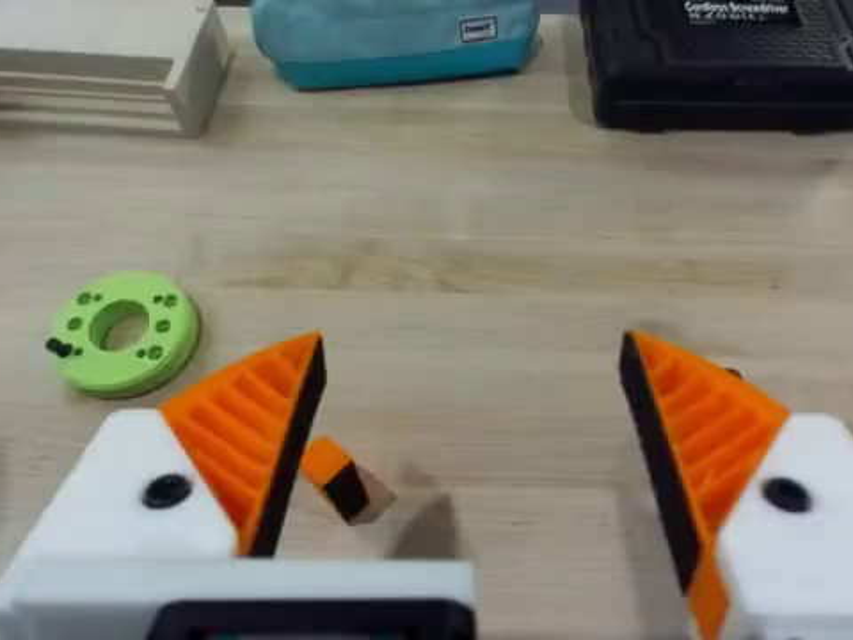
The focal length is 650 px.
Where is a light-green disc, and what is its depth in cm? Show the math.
Pixel: (125, 372)
Edges: (73, 385), (174, 285)
Size in the image = √((174 - 73)² + (385 - 285)²) = 142 px
Physical size ≈ 8.6 cm
Depth = focal length × physical size / size in the image = 650 × 8.6 / 142 = 39.4 cm
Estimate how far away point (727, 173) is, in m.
0.521
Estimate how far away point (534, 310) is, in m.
0.456
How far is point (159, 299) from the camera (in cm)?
43.6
